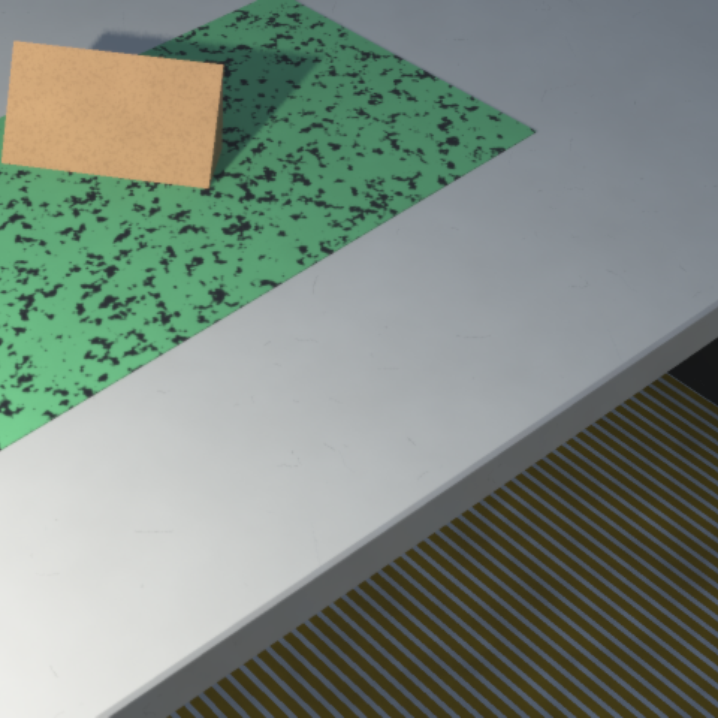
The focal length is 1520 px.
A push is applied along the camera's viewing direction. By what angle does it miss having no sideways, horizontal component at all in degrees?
48
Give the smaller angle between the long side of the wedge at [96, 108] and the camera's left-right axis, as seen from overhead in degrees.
7
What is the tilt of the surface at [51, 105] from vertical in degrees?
36
